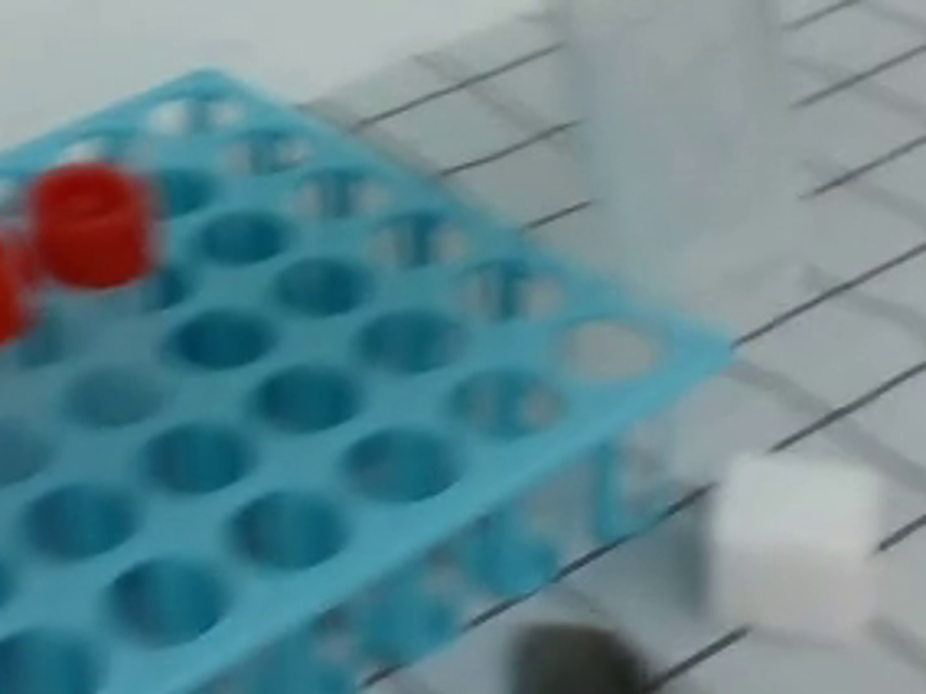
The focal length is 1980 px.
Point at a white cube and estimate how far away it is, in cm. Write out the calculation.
Location: (797, 522)
Edge pixels: (788, 629), (798, 456)
Span in the image = sqrt((798 - 788)**2 + (629 - 456)**2) = 173 px
Physical span ~ 4.0 cm
Distance = focal length * physical span / span in the image = 1980 * 4.0 / 173 = 45.8 cm
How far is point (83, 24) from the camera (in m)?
0.617
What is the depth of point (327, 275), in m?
0.511
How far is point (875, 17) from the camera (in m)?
0.716
